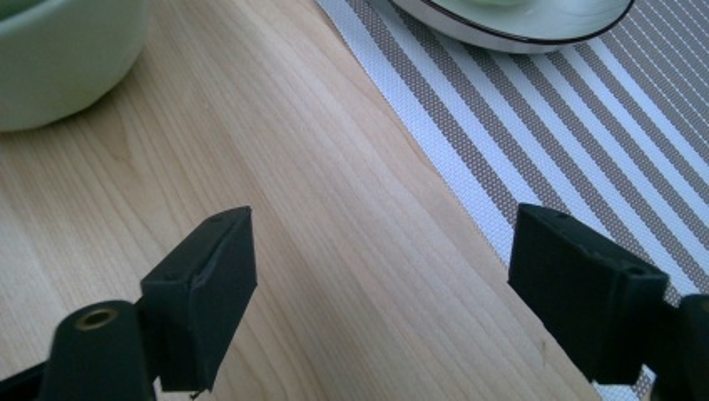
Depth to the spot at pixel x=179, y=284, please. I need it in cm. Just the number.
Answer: 6.1
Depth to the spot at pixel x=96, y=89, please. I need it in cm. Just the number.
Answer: 12.2
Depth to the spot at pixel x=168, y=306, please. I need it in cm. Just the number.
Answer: 6.2
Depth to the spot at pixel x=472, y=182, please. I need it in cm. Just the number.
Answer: 17.1
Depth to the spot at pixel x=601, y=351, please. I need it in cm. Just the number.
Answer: 6.8
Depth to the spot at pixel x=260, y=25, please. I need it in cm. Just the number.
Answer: 17.2
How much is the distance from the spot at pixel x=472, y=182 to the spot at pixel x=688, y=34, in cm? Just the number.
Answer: 21.6
